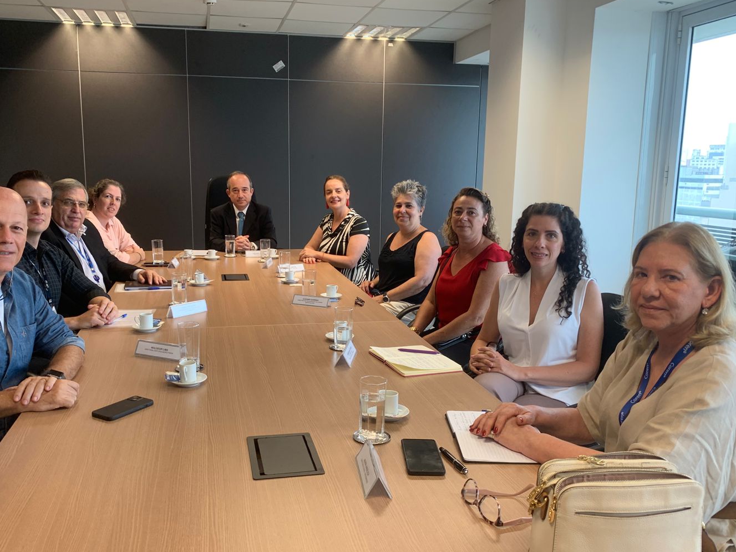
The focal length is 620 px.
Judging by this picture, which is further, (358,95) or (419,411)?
(358,95)

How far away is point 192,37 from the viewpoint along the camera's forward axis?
7062 mm

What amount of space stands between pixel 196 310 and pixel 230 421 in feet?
4.81

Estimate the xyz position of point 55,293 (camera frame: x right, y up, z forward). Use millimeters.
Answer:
(-1589, -87, 3102)

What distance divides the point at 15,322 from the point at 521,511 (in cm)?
175

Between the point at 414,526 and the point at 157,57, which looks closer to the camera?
the point at 414,526

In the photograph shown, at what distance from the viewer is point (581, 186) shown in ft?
17.2

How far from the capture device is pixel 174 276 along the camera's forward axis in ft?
10.7

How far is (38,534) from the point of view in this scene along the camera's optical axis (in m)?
1.16

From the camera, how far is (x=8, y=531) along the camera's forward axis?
1162 mm

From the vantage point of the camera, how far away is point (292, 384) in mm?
2029

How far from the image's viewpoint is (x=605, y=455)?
3.70ft

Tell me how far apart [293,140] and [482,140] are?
2.40 metres

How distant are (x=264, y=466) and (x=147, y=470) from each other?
0.88 feet

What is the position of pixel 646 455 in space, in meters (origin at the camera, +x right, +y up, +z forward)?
(0.49, -0.31, 1.10)

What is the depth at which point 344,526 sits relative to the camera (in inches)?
48.2

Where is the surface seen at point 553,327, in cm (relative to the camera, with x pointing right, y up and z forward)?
(77, -22, 262)

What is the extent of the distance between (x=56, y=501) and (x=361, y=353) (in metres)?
1.33

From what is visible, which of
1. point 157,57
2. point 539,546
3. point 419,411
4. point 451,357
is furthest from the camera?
point 157,57

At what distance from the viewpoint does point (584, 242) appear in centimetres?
274

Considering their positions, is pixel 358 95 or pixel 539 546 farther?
pixel 358 95

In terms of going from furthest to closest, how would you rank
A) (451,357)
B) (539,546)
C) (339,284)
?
(339,284) > (451,357) > (539,546)

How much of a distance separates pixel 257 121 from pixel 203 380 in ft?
19.2
